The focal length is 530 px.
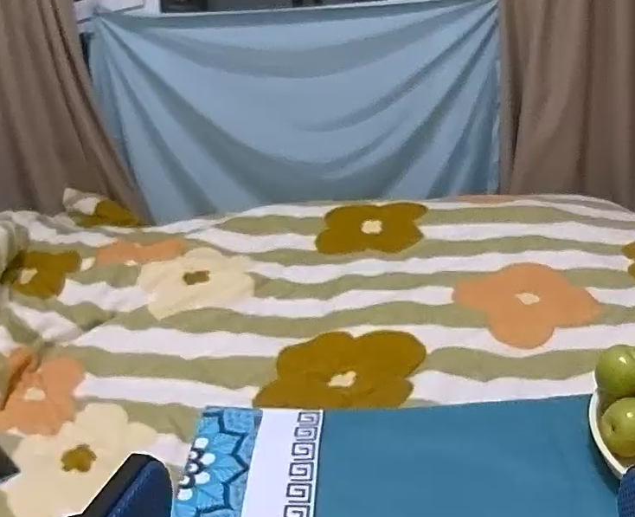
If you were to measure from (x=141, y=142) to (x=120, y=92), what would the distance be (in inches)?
7.31

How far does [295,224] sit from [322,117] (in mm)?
455

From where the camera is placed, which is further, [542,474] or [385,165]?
[385,165]

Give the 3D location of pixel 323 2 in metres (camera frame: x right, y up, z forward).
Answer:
(-0.003, 0.800, 1.533)

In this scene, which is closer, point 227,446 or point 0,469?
point 227,446

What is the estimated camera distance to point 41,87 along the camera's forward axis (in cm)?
151.3

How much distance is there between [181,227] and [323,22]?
738 mm

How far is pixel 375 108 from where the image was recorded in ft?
5.354

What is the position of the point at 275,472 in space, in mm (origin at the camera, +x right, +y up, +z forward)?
(-42, -191, 455)

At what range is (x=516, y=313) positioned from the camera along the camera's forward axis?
0.952m

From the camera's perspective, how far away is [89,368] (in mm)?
955

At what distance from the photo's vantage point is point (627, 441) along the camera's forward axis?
37.7 cm

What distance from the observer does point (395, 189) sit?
1.739 metres

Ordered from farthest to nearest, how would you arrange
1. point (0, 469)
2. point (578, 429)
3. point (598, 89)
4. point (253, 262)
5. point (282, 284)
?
point (598, 89) > point (253, 262) > point (282, 284) > point (0, 469) > point (578, 429)

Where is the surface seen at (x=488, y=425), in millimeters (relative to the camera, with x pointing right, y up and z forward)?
(163, -161, 479)

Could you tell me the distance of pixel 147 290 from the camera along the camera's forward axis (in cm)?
114.1

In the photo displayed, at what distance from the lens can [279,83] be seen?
160.4 centimetres

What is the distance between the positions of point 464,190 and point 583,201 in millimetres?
446

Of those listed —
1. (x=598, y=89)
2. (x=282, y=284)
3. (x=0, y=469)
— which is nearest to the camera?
(x=0, y=469)

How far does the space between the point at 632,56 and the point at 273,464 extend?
1535 mm

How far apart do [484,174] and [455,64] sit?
0.386 meters

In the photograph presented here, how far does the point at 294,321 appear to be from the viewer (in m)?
1.021

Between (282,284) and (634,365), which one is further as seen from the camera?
(282,284)
